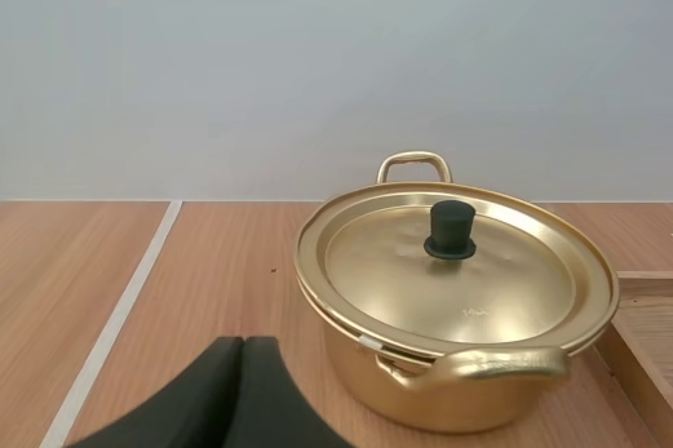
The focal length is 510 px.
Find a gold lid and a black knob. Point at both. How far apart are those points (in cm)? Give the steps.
Gold lid: pixel (536, 284), depth ≈ 25.6 cm
Black knob: pixel (452, 217), depth ≈ 26.2 cm
Difference across the image ≈ 5.4 cm
Depth difference = 26.2 − 25.6 = 0.6 cm
Total distance = √(difference across the image² + depth difference²) = √(5.4² + 0.6²) = 5.4 cm
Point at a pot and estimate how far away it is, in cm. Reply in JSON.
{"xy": [455, 295], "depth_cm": 24.7}
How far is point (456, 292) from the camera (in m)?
0.25
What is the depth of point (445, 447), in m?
0.26
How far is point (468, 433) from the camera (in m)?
0.26
